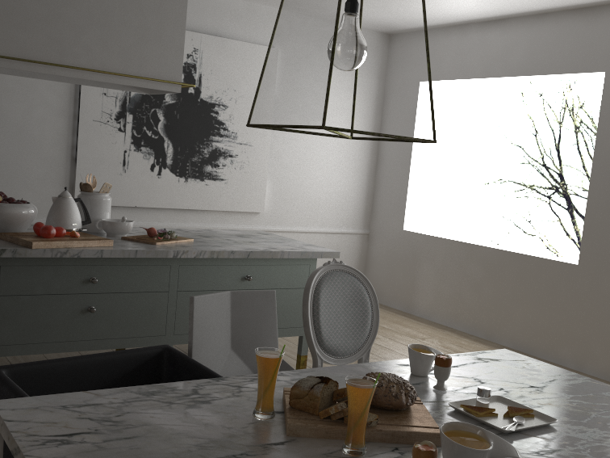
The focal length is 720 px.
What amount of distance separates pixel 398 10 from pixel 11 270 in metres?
3.55

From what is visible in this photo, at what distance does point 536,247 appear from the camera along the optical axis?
5527mm

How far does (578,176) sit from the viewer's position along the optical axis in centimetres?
524

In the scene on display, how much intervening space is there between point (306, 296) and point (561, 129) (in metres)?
3.45

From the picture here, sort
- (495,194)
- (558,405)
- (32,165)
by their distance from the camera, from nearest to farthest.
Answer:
(558,405)
(32,165)
(495,194)

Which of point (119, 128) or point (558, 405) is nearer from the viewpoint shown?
point (558, 405)

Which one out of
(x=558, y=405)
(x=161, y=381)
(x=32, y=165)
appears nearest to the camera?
(x=558, y=405)

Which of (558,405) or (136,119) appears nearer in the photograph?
(558,405)

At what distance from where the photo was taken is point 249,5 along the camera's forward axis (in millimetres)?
5592

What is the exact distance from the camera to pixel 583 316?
4.70 meters

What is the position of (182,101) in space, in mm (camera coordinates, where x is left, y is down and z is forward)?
(910, -949, 5345)

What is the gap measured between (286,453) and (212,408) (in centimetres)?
30

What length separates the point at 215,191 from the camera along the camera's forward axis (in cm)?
559

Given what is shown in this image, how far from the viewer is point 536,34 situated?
5091mm

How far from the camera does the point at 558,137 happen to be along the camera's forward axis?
539 cm

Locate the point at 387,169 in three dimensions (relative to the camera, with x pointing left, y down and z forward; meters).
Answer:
(-0.73, -0.53, 6.37)

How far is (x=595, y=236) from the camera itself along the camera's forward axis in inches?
183

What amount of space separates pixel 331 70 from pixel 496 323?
14.0ft

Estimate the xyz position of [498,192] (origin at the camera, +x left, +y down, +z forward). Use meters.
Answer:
(-1.58, -0.30, 5.85)

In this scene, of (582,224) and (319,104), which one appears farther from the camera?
(582,224)

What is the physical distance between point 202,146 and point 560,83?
273 cm

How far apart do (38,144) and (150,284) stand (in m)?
1.96

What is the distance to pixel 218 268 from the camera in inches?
143
